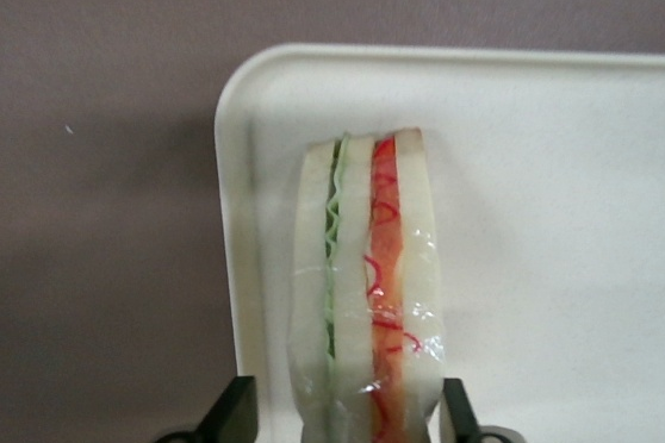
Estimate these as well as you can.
How far are you from the sandwich? Measure from the fingertips.
0.035 m.
